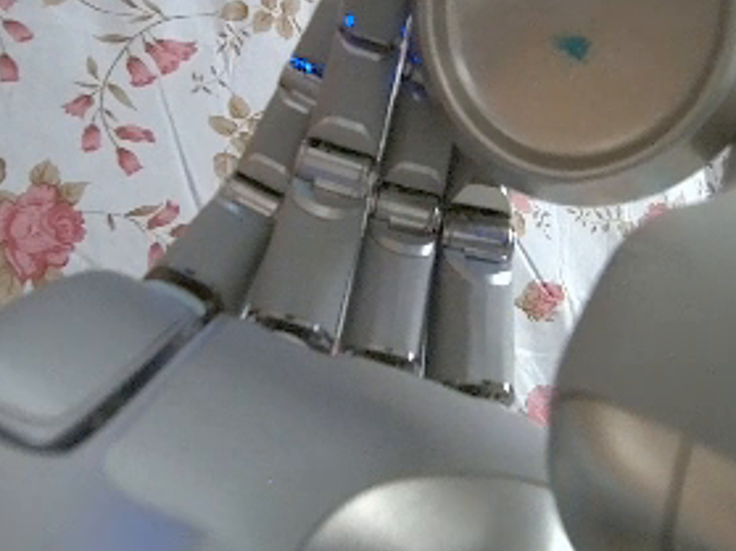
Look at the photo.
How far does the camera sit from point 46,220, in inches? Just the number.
16.7

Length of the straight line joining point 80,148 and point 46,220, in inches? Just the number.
2.1

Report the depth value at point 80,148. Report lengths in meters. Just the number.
0.440

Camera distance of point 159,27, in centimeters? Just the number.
47.5

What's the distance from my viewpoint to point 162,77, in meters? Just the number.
0.467

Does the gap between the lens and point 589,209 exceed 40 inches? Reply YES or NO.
NO

